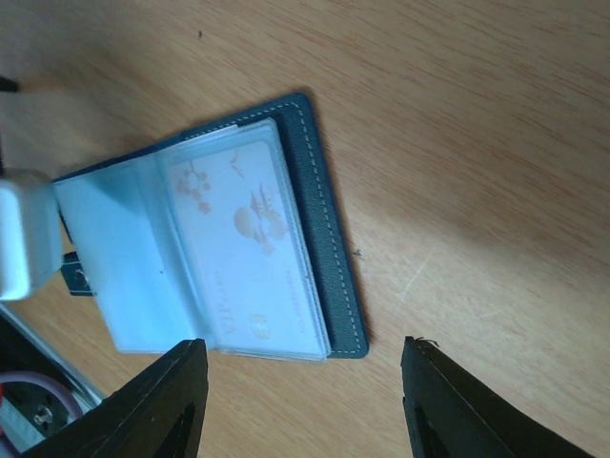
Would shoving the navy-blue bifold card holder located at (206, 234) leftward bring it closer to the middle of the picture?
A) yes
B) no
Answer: B
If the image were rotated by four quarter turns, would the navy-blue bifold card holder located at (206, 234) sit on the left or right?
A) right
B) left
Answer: B
